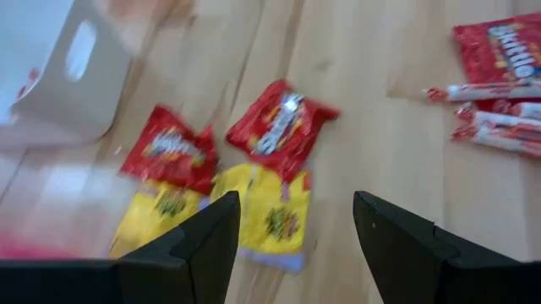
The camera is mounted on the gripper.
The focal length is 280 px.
[INFO] jaw alignment to the yellow packet at x=269, y=219: 0.5 inches to the left / 2.3 inches down
[INFO] the yellow packet at x=269, y=219 camera distance: 7.9 inches
